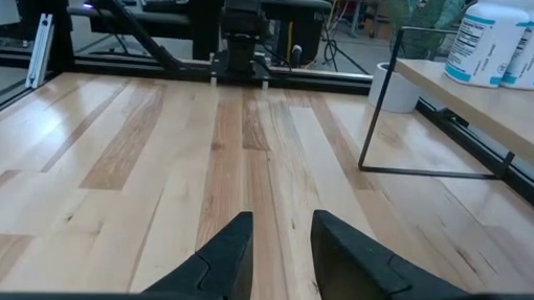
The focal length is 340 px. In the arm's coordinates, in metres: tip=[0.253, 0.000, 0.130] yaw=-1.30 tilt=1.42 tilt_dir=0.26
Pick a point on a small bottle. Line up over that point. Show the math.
Small bottle: pixel (490, 33)
Spot straight below the gripper: below the image
Gap right in the image ≈ 0.188 m
Gap up in the image ≈ 0.218 m
Image right, in the arm's axes = (cos(yaw), sin(yaw)) = (cos(-1.30), sin(-1.30)) = (0.267, -0.964)
Image up, in the arm's axes = (-sin(yaw), cos(yaw)) = (0.964, 0.267)
Move = gap right · image right + gap up · image up = 0.188 · (0.267, -0.964) + 0.218 · (0.964, 0.267) = (0.260, -0.123) m
Target = tip + move = (0.253, 0.000) + (0.260, -0.123) = (0.513, -0.123) m
Length of the move = √(0.260² + (-0.123)²) = 0.288 m
Lined up to begin with (within 0.02 m)? 0.288 ≥ 0.02, so no
